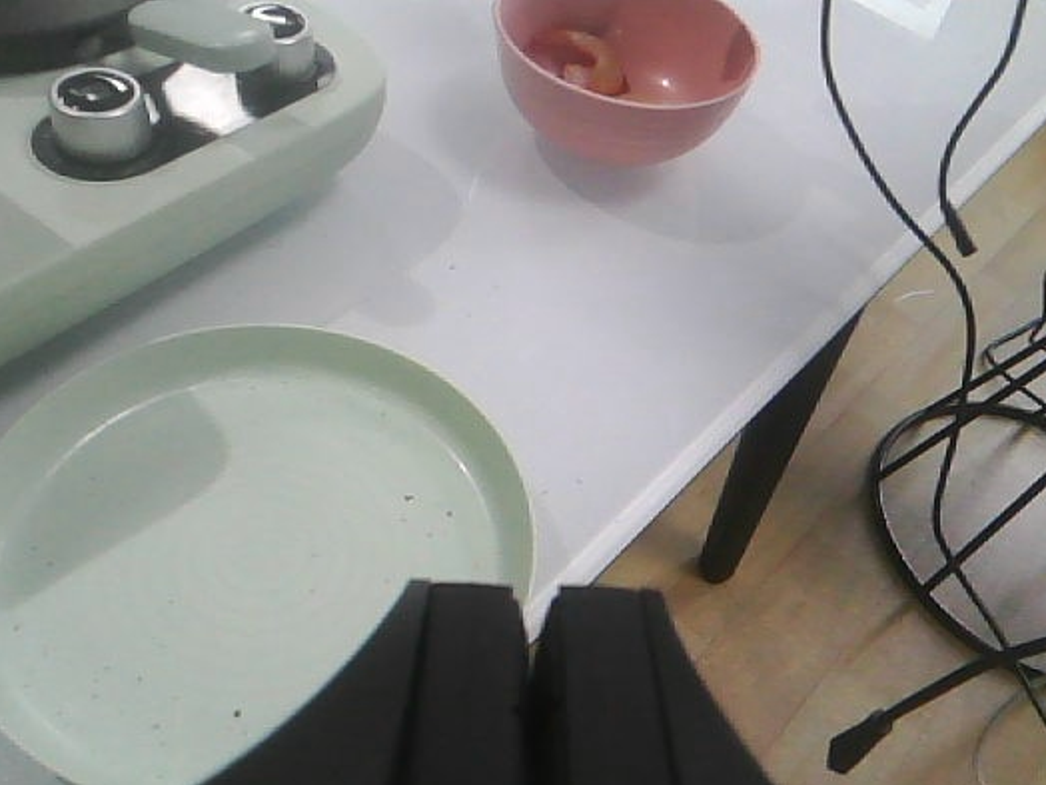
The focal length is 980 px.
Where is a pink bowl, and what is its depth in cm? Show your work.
Location: (687, 52)
Edges: (506, 81), (747, 81)
Size in the image = 747 - 506 = 241 px
Real size ≈ 12.3 cm
Distance = focal length × real size / size in the image = 980 × 12.3 / 241 = 50.0 cm
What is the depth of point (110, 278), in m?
0.36
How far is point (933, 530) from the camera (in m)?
1.44
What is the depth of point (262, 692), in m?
0.31
